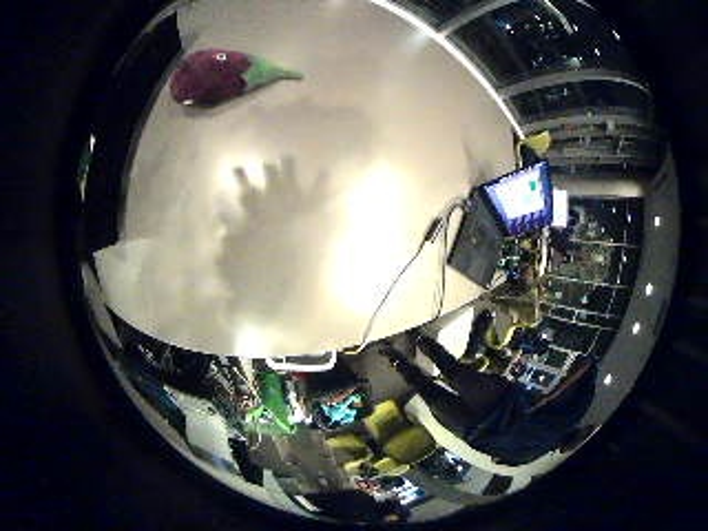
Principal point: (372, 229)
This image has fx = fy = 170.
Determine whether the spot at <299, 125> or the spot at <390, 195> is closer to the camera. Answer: The spot at <299, 125>
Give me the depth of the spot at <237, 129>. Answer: 17.3 centimetres
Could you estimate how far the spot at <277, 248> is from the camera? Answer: 21.8 centimetres
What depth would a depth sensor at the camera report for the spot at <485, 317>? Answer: 192.9 centimetres
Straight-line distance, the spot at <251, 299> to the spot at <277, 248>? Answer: 9.2 centimetres
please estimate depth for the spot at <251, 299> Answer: 19.6 centimetres
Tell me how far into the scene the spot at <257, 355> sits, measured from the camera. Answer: 19.4 centimetres
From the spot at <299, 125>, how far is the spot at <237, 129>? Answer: 9.6 centimetres
